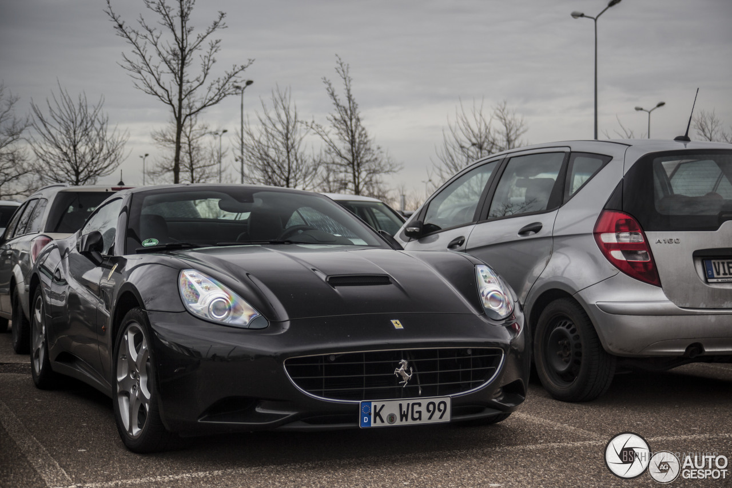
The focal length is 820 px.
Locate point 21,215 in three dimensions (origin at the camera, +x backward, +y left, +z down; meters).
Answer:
(-8.95, 3.78, -0.31)

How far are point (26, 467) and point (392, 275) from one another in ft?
6.06

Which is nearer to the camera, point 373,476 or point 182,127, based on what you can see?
point 373,476

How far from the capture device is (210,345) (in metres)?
3.43

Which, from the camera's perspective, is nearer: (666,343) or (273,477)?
(273,477)

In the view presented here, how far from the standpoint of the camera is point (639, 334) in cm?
470

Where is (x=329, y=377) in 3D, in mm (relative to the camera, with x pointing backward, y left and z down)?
(-3434, 155, 563)

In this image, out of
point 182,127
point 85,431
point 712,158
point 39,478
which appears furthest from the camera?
point 182,127

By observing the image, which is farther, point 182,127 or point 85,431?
point 182,127

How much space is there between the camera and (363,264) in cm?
412

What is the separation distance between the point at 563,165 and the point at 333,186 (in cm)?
2728

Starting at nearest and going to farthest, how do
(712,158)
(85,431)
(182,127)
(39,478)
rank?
(39,478) < (85,431) < (712,158) < (182,127)

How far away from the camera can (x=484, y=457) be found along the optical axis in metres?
3.70

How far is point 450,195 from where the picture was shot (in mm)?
6734

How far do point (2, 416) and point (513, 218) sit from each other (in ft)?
11.5

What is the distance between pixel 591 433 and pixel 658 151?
1.86 m

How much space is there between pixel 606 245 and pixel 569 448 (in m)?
1.46

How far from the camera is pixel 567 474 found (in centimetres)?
341

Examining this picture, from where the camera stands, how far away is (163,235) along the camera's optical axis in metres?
4.58

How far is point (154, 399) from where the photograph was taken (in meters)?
3.54

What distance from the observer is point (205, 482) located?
3.29 meters

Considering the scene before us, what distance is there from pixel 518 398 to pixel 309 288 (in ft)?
3.71

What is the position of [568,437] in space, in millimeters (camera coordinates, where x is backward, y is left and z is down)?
(-4066, -1007, 965)
